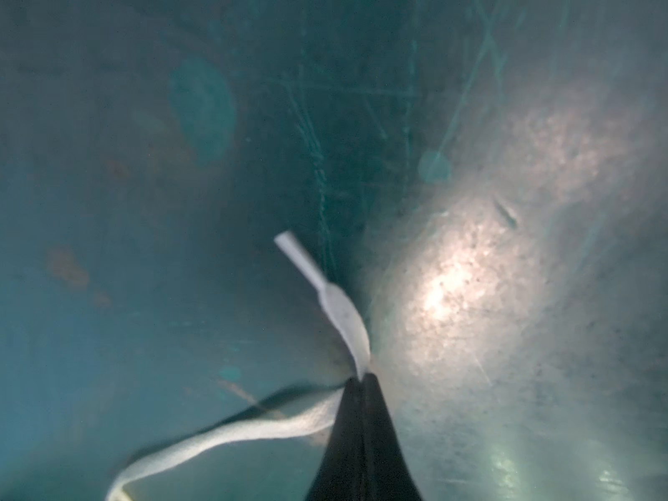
- What's the range from the camera to the spot at column 418, row 237, in cm?
- 7.3 centimetres
- What's the range from the camera to the spot at column 126, row 44, in cm?
- 6.0 centimetres
- What's the range from the camera to the spot at column 161, row 403, in cm?
- 12.6 centimetres
